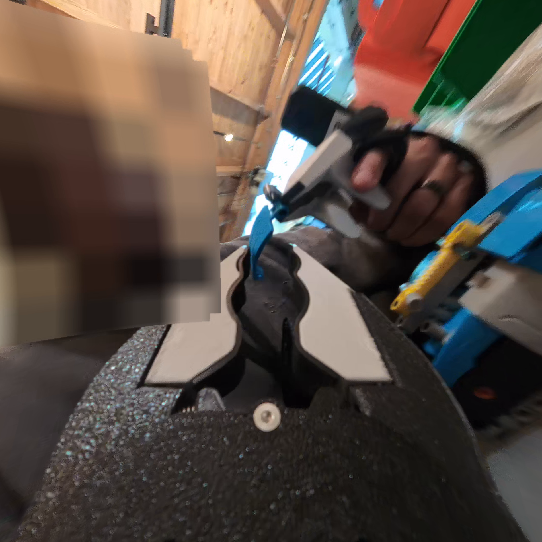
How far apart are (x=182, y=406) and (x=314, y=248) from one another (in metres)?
0.38

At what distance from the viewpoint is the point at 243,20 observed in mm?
3381

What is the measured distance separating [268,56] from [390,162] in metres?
5.68

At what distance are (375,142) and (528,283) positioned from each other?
0.395ft

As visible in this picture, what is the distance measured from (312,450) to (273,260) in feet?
1.20

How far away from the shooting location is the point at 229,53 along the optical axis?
3.46 m

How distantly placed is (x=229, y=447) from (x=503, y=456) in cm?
13.6

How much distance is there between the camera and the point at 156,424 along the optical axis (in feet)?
0.17

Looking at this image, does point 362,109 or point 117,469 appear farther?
point 362,109

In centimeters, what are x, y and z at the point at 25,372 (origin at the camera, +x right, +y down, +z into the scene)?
(-24.1, 9.9, 22.5)

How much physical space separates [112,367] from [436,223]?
9.01 inches

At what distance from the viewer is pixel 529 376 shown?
0.10 m

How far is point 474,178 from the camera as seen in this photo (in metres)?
0.18

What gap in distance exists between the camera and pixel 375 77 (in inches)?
22.63

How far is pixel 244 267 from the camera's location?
12.2 centimetres

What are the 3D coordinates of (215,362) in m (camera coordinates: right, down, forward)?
(-0.016, 0.027, 0.067)

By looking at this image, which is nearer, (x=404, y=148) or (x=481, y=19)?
(x=404, y=148)

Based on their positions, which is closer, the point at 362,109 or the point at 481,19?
the point at 362,109

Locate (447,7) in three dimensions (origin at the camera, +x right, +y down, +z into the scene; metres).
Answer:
(0.343, -0.512, 0.445)

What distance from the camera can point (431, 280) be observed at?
120 millimetres

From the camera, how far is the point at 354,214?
0.22 m

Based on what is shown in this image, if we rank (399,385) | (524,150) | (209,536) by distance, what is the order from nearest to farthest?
(209,536)
(399,385)
(524,150)

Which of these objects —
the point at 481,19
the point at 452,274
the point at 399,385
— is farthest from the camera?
the point at 481,19
